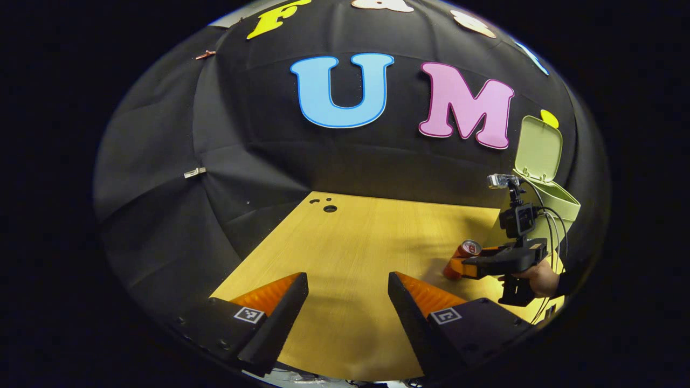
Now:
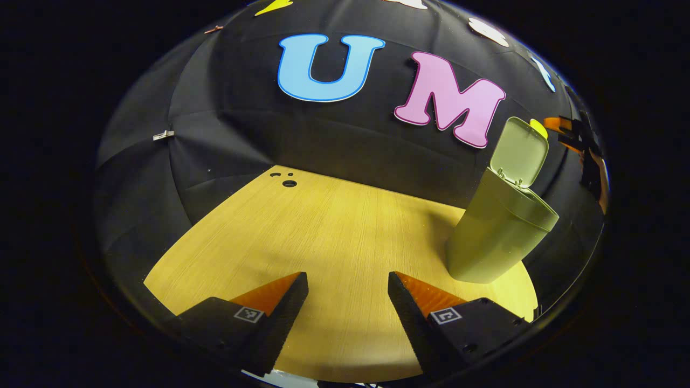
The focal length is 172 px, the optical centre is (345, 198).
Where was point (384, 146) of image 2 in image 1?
[414, 162]
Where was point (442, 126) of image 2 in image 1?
[465, 134]
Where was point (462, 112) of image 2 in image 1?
[480, 118]
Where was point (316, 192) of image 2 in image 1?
[357, 213]
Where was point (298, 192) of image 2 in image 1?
[340, 215]
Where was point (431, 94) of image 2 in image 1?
[449, 104]
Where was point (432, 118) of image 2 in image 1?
[454, 129]
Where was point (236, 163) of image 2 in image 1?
[273, 193]
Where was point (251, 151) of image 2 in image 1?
[286, 180]
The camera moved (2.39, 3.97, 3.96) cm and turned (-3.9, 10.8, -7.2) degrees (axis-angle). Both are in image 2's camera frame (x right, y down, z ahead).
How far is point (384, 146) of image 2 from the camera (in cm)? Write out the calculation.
In image 1: (414, 162)
Lens distortion: too large to triangulate
Depth ≈ 54.4 cm
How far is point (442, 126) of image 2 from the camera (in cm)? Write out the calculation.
In image 1: (465, 134)
Lens distortion: too large to triangulate
Depth ≈ 45.0 cm
